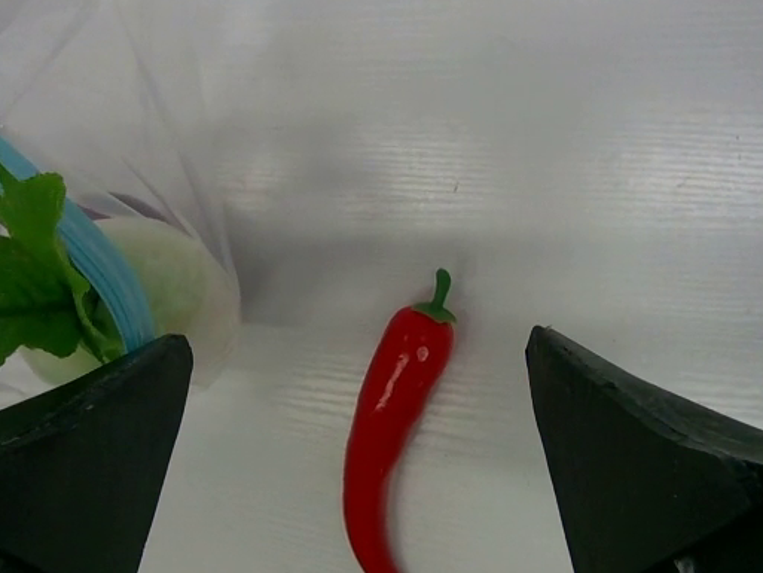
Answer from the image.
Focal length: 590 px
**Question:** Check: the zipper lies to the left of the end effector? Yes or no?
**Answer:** yes

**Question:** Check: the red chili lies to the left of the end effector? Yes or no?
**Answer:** no

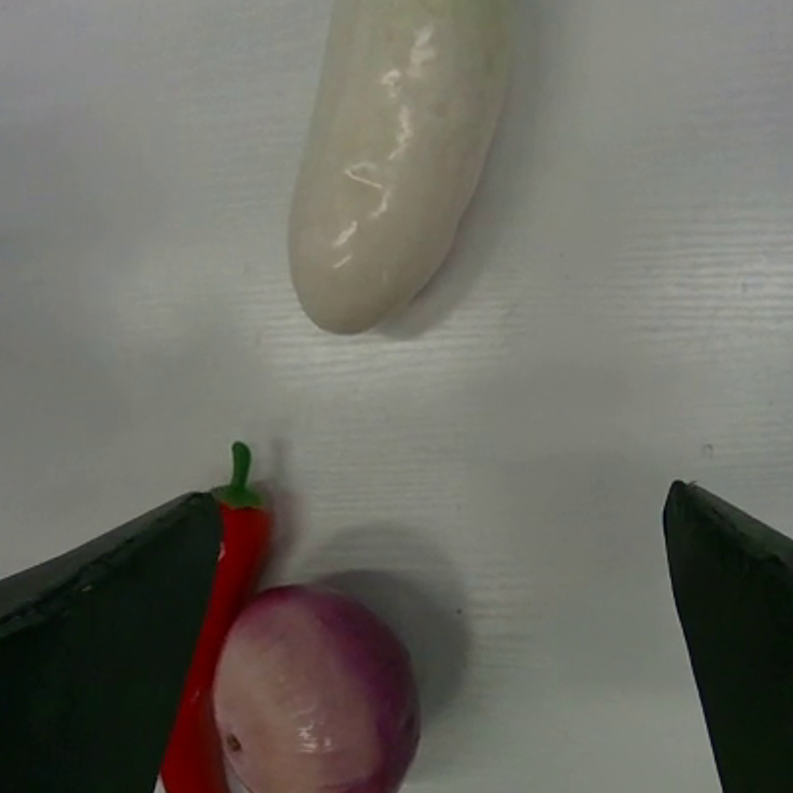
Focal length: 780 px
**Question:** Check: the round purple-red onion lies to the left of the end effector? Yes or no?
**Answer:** yes

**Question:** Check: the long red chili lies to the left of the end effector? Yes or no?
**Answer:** yes

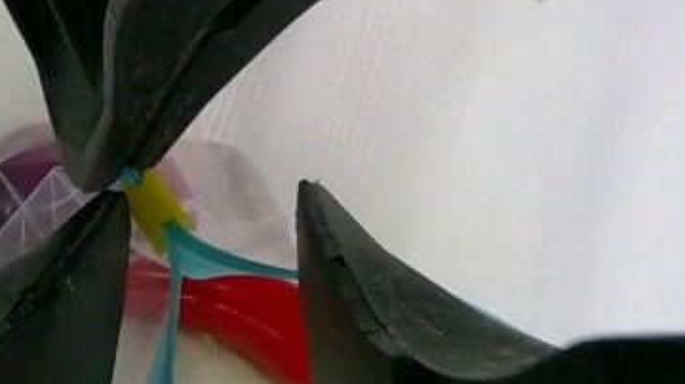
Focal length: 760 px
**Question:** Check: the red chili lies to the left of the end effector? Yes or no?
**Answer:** no

